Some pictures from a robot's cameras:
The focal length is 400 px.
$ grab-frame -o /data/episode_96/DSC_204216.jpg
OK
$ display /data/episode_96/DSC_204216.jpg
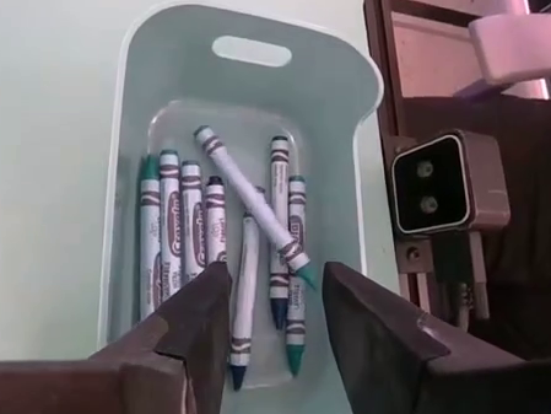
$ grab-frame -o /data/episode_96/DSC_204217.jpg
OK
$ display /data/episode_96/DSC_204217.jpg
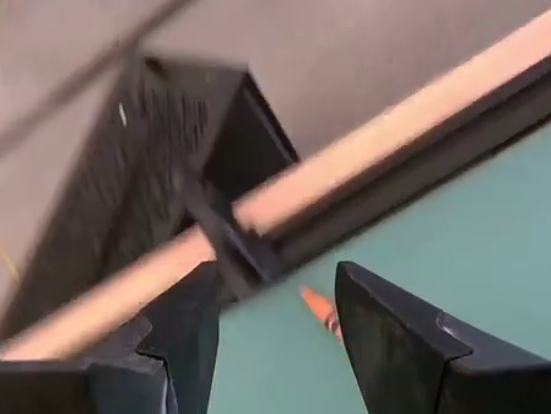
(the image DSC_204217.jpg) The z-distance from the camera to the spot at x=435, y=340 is 0.066 m.
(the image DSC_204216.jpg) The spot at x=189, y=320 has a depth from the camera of 0.071 m.
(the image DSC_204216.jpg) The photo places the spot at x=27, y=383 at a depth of 0.033 m.
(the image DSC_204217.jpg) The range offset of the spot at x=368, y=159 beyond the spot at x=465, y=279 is 0.026 m.
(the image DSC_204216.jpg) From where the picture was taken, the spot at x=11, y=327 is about 0.141 m away.
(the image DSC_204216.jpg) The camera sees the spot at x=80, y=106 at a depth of 0.168 m.
